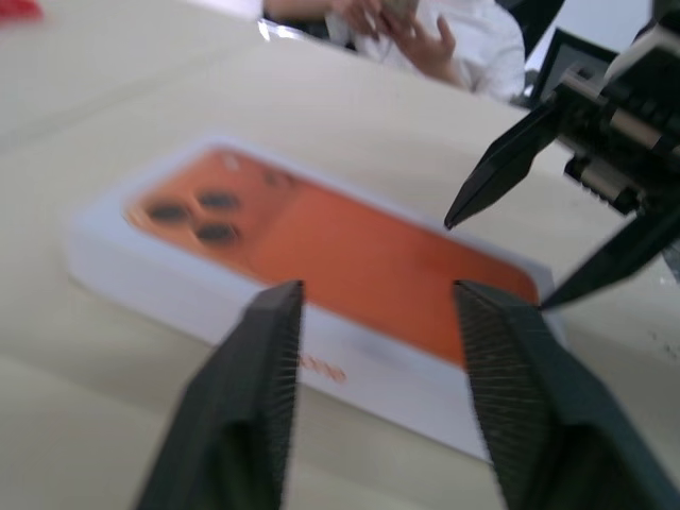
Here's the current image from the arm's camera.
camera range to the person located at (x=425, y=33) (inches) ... 31.7
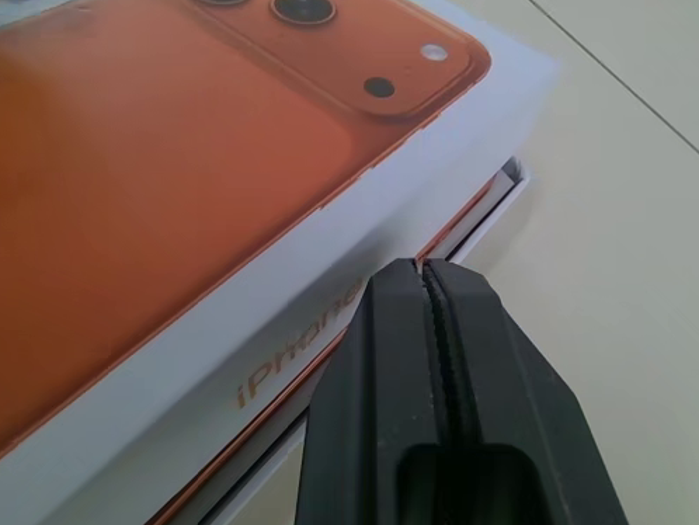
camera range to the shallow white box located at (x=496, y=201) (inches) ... 6.5
